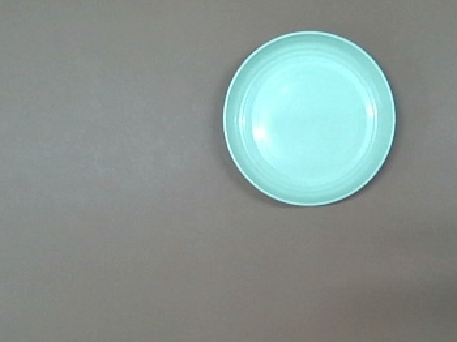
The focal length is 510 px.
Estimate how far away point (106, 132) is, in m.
0.613
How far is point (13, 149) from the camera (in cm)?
61.5
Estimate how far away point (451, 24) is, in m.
0.597
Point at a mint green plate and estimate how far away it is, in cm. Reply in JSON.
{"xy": [310, 107], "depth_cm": 60.4}
